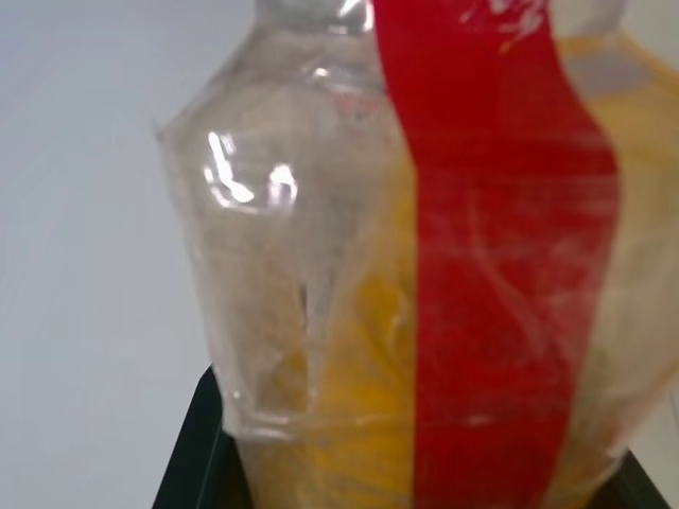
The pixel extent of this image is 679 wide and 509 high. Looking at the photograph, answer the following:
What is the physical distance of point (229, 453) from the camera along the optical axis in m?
0.06
